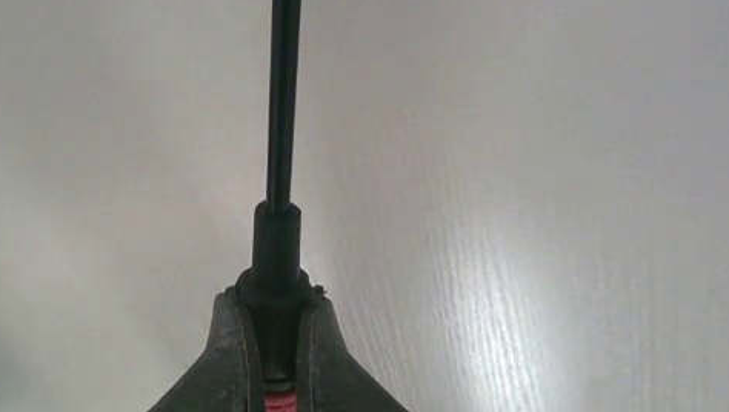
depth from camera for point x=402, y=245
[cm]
28.4

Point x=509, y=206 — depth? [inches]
11.0

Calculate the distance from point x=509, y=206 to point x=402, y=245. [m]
0.046

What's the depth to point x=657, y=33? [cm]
24.3

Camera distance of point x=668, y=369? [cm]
34.9

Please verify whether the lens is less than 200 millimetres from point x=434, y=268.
No.

